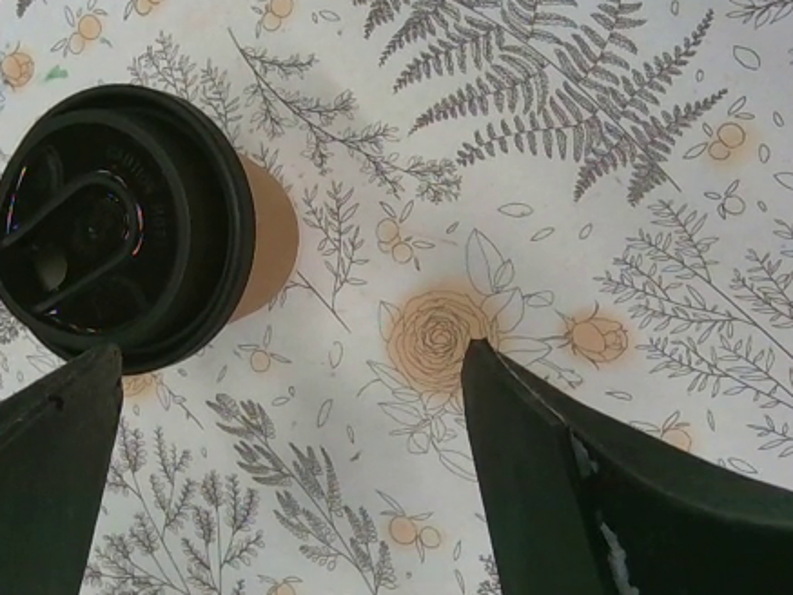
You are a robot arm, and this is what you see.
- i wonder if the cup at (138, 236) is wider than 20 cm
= no
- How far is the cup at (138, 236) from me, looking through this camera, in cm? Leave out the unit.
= 20.1
